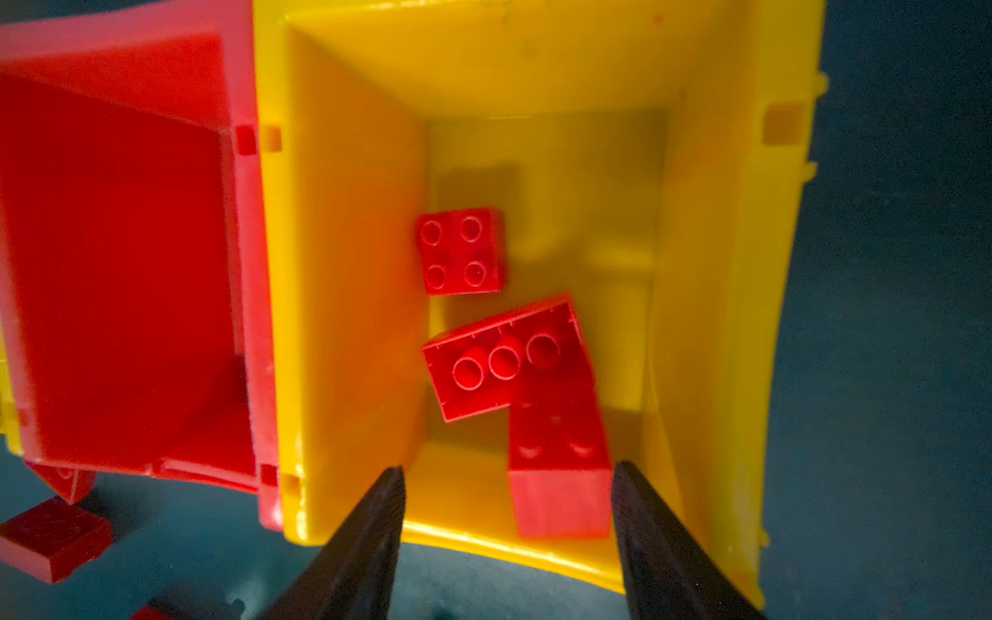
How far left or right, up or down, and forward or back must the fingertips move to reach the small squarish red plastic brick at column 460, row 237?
1.8 cm to the left, then 4.8 cm up, then 6.8 cm forward
